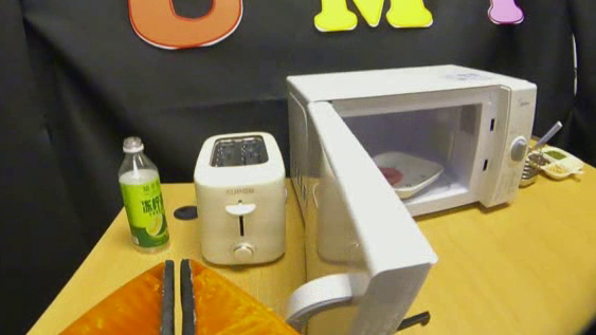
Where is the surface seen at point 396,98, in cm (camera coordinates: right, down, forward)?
(13.3, -9.4, 42.4)

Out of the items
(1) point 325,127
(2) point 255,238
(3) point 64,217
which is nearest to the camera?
(1) point 325,127

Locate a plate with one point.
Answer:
(407, 173)

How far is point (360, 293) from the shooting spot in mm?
136

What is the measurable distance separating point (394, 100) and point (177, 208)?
0.428 meters

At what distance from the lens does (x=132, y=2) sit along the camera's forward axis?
57.8 cm

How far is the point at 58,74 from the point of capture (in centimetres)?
57.7

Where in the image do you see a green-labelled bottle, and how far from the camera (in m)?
[143,199], 0.419 m

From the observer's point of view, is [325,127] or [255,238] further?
[255,238]

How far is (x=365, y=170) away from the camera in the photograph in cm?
21.7

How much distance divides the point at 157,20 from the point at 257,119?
13.29 inches

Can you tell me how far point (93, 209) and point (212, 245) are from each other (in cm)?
48.5

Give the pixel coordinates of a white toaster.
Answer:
[241, 199]

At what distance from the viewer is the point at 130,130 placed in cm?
67.1

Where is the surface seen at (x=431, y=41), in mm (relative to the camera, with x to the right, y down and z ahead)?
(379, -345, 799)

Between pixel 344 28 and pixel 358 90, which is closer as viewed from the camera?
pixel 358 90

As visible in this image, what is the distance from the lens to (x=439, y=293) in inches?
15.17

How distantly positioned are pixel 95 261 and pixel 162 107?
0.409 metres

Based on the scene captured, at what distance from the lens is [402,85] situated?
48.3 cm

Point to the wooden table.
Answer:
[509, 289]

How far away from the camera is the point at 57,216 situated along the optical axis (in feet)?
2.121
